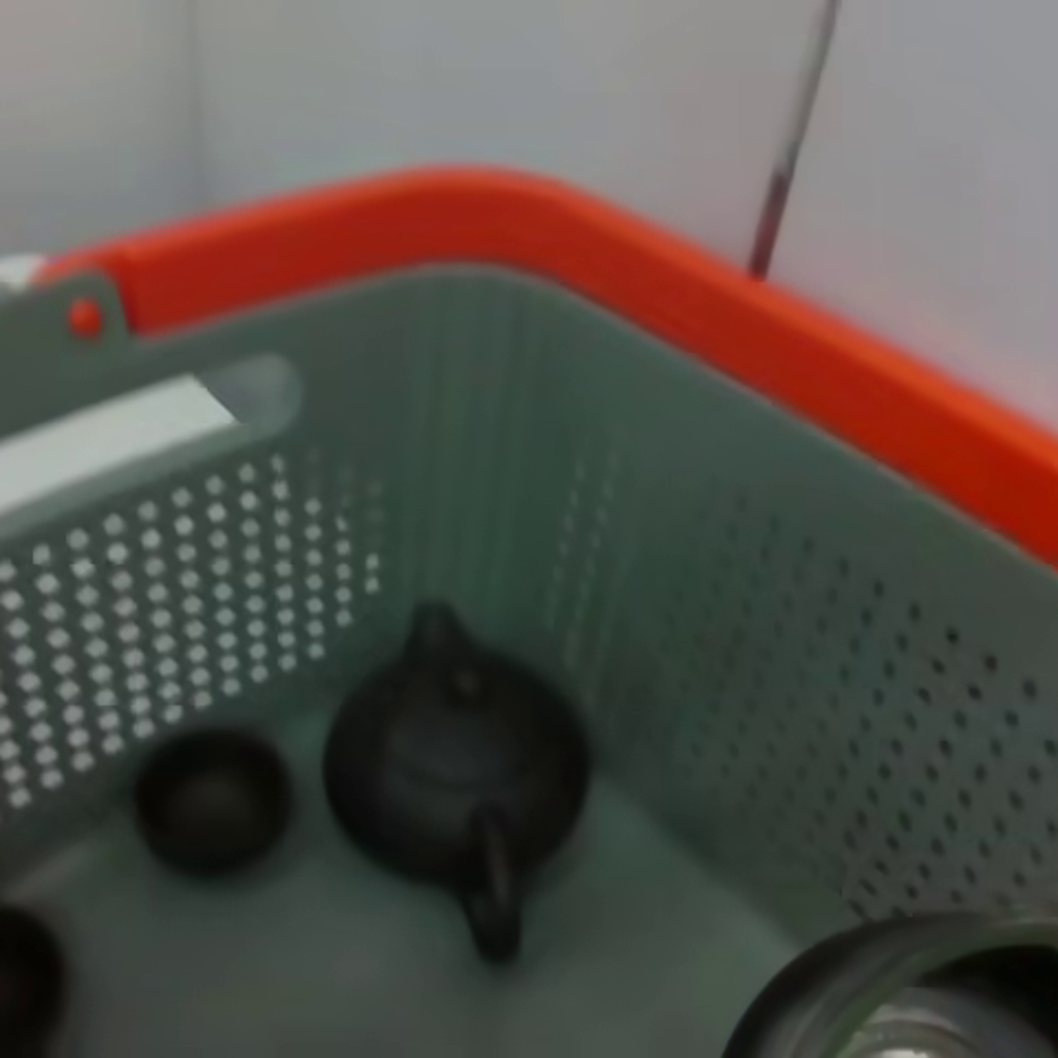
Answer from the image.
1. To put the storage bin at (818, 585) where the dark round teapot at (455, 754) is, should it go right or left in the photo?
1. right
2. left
2
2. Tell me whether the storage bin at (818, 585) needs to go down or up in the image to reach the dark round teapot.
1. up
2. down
2
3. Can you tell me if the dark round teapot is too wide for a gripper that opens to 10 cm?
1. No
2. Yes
1
